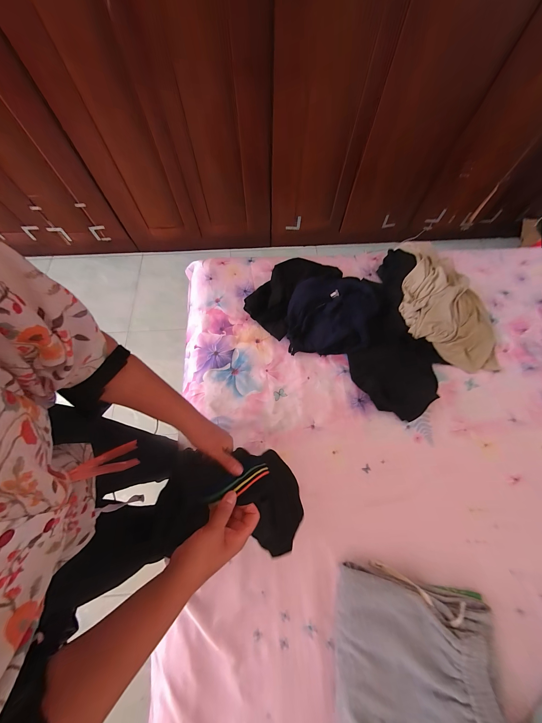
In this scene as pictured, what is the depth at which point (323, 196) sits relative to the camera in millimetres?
1512

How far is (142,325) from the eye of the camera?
1329 millimetres

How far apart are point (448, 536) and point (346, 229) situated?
164.2 cm

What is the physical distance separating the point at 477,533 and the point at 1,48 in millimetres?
1995

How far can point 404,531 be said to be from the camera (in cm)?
58.7

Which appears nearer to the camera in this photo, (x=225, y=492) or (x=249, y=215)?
(x=225, y=492)

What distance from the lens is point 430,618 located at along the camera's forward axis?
0.48 meters

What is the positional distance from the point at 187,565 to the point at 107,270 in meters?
1.61

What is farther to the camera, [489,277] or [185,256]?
[185,256]

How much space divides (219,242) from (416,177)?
1.26 metres

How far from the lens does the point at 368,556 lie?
565 millimetres

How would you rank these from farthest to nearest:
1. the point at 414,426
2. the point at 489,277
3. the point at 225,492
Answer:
1. the point at 489,277
2. the point at 414,426
3. the point at 225,492

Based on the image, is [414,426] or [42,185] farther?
[42,185]

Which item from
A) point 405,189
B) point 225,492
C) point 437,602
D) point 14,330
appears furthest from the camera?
point 405,189

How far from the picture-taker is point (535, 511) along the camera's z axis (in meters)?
0.59

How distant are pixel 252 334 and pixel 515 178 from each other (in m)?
1.98

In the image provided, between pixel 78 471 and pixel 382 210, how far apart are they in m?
1.92

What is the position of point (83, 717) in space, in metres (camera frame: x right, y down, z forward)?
(-0.163, 0.309, 0.203)

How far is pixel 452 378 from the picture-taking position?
0.73 m

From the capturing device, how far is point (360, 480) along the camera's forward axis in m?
0.62

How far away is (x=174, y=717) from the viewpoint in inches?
18.15

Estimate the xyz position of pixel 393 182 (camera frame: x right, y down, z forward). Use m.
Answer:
(0.755, -1.099, 1.437)

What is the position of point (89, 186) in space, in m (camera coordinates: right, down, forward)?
(-0.911, -0.876, 1.172)
